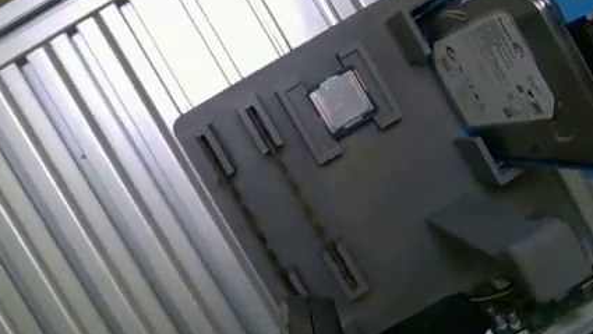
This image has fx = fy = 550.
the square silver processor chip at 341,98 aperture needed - 1.4in.
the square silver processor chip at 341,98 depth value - 14.1in.
